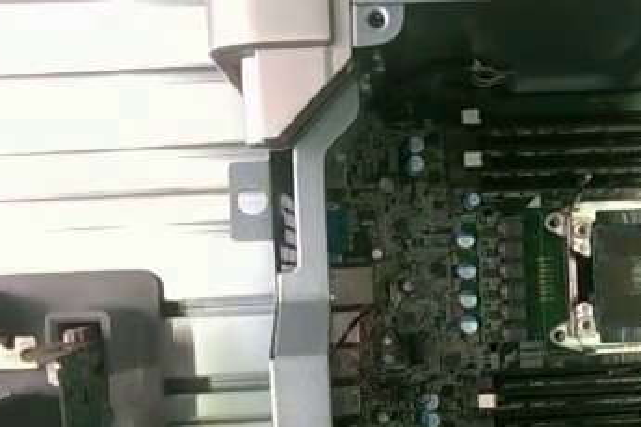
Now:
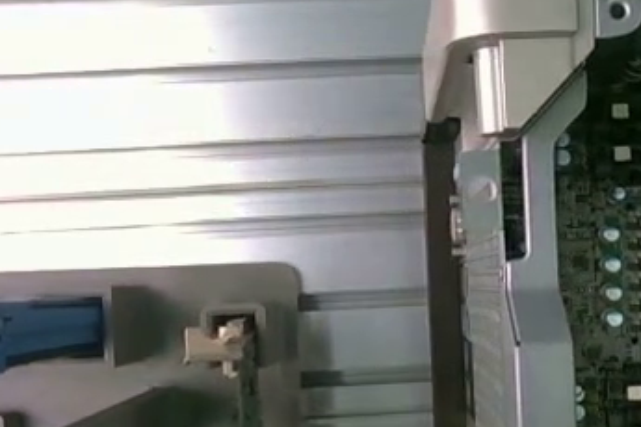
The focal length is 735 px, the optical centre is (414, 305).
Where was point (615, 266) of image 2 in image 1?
[470, 273]
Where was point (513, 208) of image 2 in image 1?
[289, 219]
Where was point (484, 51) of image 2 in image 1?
[244, 60]
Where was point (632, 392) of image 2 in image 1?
[484, 400]
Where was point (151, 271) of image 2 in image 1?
[3, 279]
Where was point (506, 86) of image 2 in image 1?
[262, 96]
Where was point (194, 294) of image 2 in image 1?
[50, 301]
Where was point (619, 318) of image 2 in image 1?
[474, 325]
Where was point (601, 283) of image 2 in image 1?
[458, 289]
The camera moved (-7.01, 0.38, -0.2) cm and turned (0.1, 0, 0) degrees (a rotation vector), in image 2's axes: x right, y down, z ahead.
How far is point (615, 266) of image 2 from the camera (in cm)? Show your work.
Match in image 1: (470, 273)
Lens distortion: small
Corrected for the turn = (470, 273) rotated by (-0.1, 0, 0) degrees = (470, 274)
Disparity in x = 470 - 615 = -145 px
Pixels from centre = 470 - 414 = 56 px
Depth = (focal length * move right - pixels from centre * move ahead) / disparity = (735 * (-7.01) - 56 * (-0.2)) / (-145) = (-5152.35 - (-11.2)) / (-145) = -5141.15 / (-145) = 35.5 cm
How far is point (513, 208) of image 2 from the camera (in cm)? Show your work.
Match in image 1: (289, 219)
Lens distortion: small
Corrected for the turn = (289, 219) rotated by (-0.1, 0, 0) degrees = (289, 220)
Disparity in x = 289 - 513 = -224 px
Pixels from centre = 289 - 414 = -125 px
Depth = (focal length * move right - pixels from centre * move ahead) / disparity = (735 * (-7.01) - (-125) * (-0.2)) / (-224) = (-5152.35 - 25) / (-224) = -5177.35 / (-224) = 23.1 cm
